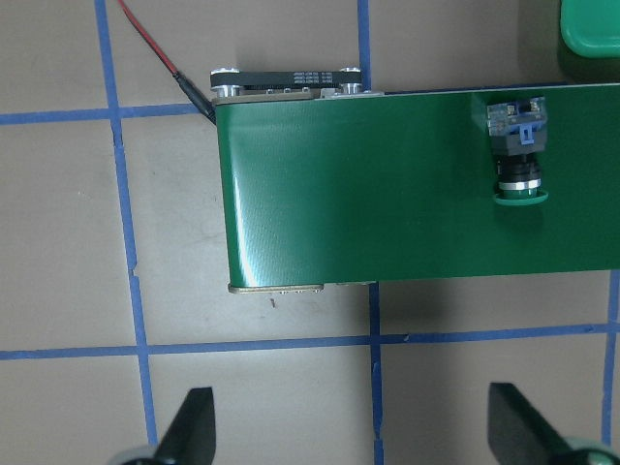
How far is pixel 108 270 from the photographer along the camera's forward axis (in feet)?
1.48

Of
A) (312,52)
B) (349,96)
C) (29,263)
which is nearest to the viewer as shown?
(349,96)

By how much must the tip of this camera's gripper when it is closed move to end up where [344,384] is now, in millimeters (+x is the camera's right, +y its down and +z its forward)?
(21, 99, 307)

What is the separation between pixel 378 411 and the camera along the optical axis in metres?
0.47

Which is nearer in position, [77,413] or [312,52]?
[312,52]

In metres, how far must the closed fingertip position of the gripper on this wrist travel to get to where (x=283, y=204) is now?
0.22

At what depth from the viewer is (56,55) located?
416 millimetres

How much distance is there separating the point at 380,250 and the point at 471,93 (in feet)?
0.46

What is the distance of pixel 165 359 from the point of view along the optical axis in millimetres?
466

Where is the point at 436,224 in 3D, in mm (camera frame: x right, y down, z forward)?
(100, -8, 365)

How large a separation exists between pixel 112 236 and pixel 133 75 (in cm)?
15.6

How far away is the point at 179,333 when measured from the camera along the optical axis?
0.46 metres

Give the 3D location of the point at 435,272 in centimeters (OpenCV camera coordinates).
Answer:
(10.1, 3.2, 37.1)

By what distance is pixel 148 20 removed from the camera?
410mm

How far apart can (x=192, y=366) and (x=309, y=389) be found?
0.408 feet

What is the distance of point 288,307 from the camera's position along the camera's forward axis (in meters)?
0.45

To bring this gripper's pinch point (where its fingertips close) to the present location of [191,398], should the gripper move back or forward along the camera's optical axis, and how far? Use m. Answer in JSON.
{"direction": "back", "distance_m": 0.024}

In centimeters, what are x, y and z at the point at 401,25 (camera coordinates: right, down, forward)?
(8.1, -18.9, 40.8)

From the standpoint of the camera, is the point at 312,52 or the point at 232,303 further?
the point at 232,303

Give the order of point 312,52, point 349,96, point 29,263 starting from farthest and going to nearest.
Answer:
point 29,263
point 312,52
point 349,96

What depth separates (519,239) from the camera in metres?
0.37

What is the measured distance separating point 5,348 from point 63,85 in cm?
27.6

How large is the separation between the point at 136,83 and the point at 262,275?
21.9 centimetres

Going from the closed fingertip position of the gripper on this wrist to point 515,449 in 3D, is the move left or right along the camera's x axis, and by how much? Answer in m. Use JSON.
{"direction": "right", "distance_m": 0.044}

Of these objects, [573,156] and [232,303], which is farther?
[232,303]

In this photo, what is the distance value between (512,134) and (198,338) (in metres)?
0.35

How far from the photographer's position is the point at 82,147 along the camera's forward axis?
43.0 cm
